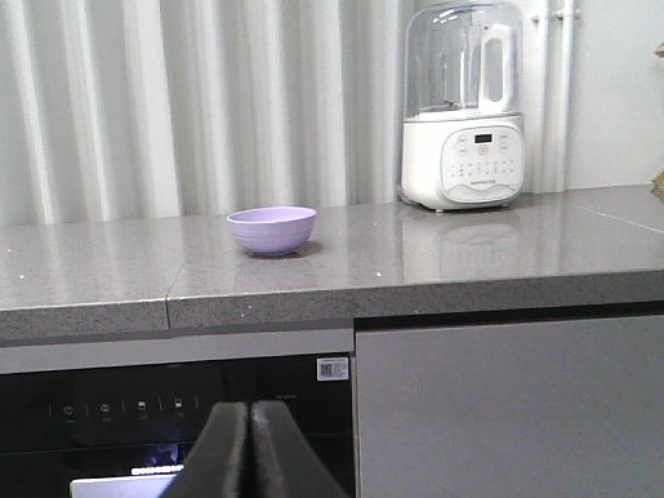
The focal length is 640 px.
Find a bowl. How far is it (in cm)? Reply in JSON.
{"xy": [272, 231], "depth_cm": 89.2}
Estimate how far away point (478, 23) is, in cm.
113.5
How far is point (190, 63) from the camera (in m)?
1.32
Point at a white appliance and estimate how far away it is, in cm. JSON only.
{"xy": [464, 158], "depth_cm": 112.2}
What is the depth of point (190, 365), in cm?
79.8
